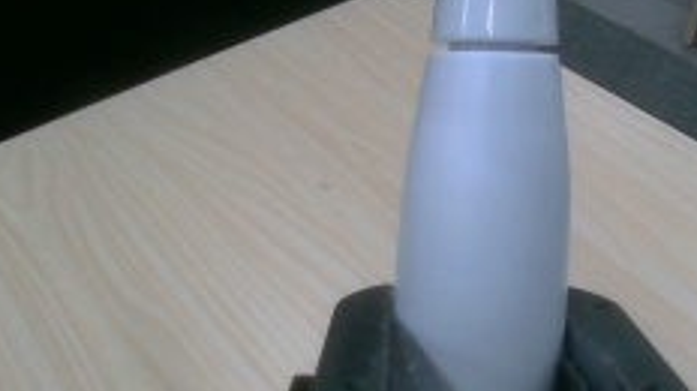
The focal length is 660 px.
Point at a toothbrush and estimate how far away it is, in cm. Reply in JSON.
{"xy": [482, 236], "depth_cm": 8.2}
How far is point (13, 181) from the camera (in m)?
0.42
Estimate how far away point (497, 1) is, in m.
0.08
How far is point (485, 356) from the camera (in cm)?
8.5
